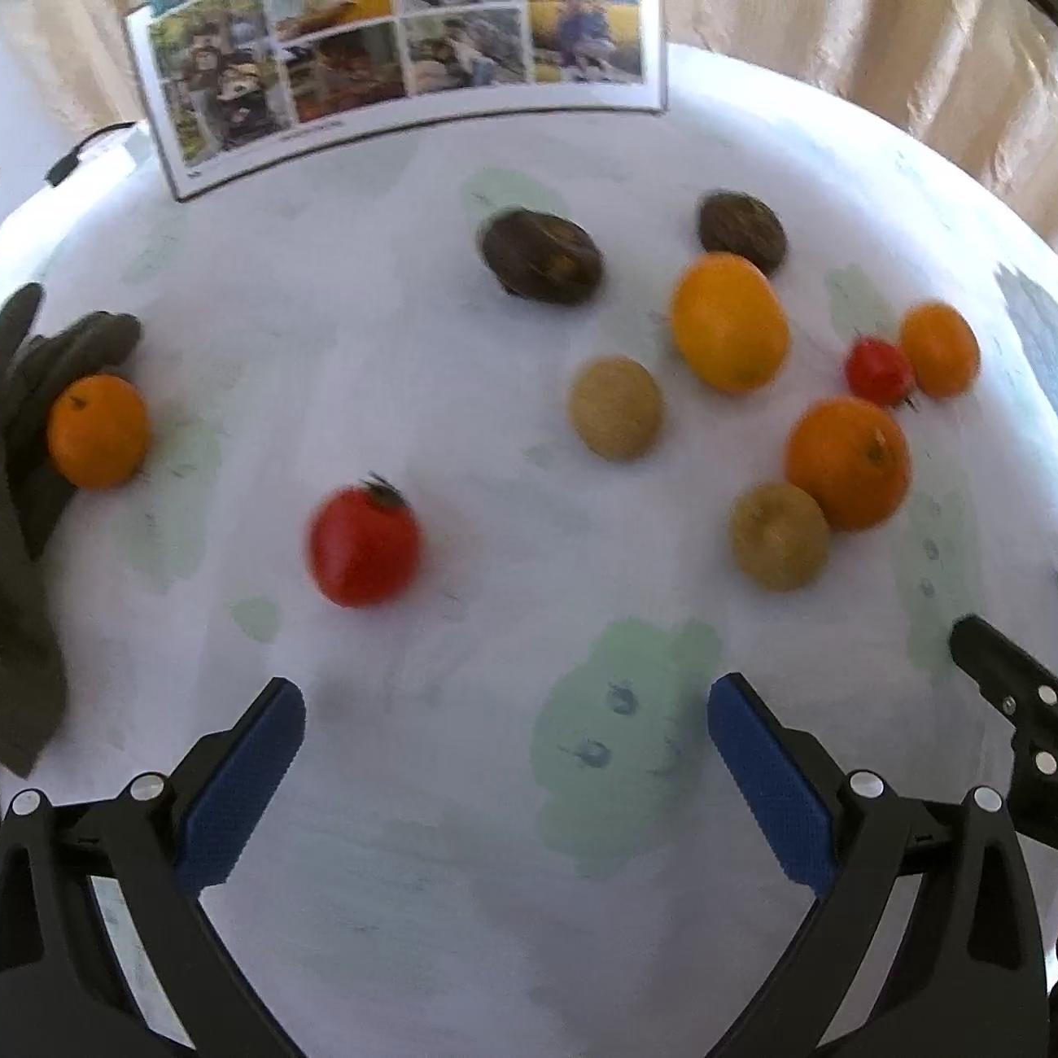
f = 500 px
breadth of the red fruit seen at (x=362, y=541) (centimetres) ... 2.6
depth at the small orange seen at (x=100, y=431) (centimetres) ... 11.9
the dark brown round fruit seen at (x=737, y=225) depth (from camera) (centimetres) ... 14.3
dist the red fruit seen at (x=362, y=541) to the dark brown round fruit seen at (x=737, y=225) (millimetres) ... 167
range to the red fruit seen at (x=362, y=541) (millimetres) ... 102
